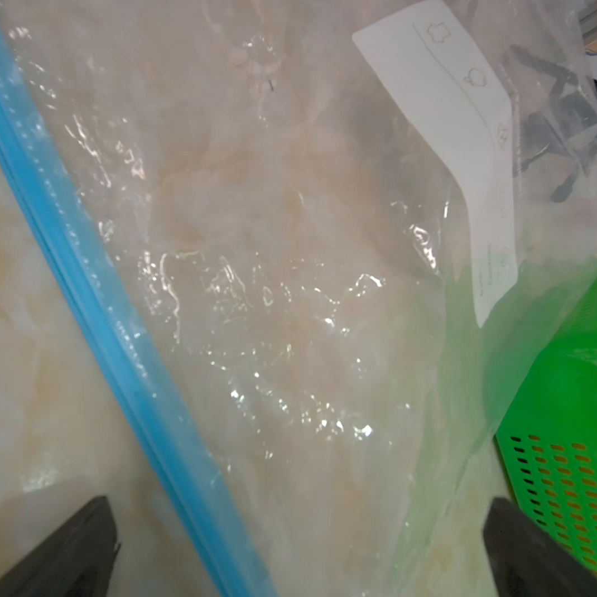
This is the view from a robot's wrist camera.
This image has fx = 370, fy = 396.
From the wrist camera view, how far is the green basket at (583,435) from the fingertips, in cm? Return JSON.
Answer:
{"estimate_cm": 19.5}
